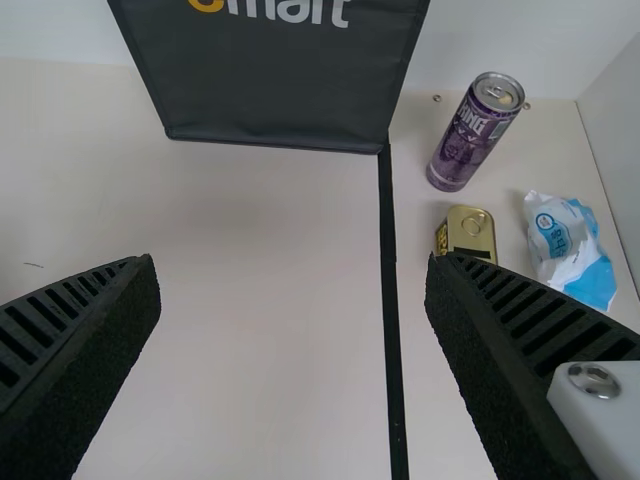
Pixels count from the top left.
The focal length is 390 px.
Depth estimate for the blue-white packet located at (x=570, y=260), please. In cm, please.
about 42 cm
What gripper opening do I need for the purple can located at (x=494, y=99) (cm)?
about 5 cm
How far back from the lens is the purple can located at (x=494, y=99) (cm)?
about 39 cm
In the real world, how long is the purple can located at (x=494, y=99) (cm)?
about 15 cm
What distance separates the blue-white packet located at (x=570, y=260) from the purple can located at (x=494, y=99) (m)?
about 0.19 m
